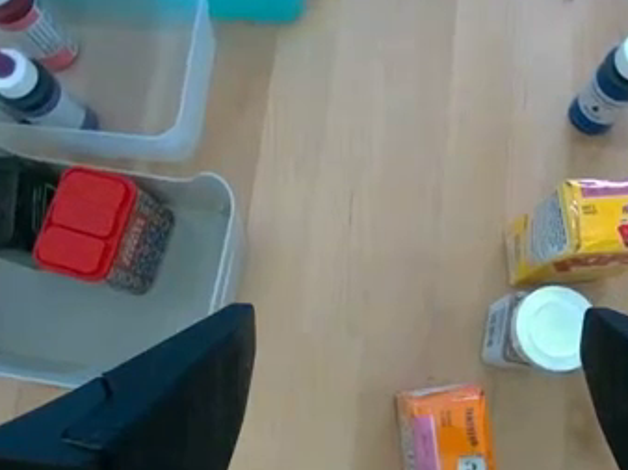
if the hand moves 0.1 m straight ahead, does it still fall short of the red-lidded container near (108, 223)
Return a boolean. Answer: True
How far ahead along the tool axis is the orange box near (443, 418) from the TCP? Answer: 5.7 in from the fingertips.
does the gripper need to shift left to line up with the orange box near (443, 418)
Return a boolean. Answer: False
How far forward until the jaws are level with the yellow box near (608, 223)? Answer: 7.8 in along the approach axis.
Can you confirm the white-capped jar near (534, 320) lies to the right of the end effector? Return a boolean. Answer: True
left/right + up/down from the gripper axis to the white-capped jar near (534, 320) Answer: The alignment correction needed for the white-capped jar near (534, 320) in the gripper's frame is 3.2 in to the right and 3.9 in down.
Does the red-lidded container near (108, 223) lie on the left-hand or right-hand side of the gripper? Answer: Left!
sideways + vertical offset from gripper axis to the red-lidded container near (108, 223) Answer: You'd move 6.3 in to the left and 2.5 in down.
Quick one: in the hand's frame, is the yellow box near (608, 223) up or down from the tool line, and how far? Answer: For the arm to point straight at the yellow box near (608, 223), its up/down shift in the gripper frame is 1.9 in down.
